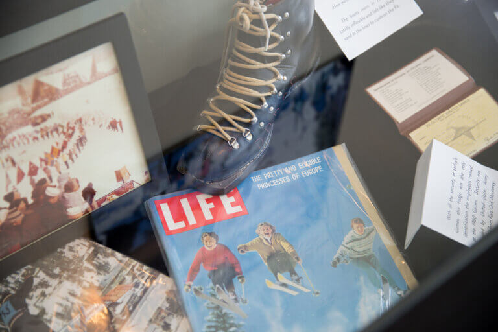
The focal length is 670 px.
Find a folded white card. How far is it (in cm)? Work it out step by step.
Position in the image: (452, 195)
Edges: (429, 146), (474, 242)
Apparent size = √((474 - 429)² + (242 - 146)²) = 106 px
True size ≈ 12.8 cm
Distance = focal length × true size / apparent size = 670 × 12.8 / 106 = 80.9 cm
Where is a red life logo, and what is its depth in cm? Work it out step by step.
Position in the image: (198, 210)
Edges: (159, 216), (243, 203)
Apparent size = √((243 - 159)² + (216 - 203)²) = 85 px
True size ≈ 10.7 cm
Distance = focal length × true size / apparent size = 670 × 10.7 / 85 = 84.3 cm
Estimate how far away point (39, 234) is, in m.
0.74
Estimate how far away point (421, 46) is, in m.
1.03
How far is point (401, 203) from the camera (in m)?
0.85
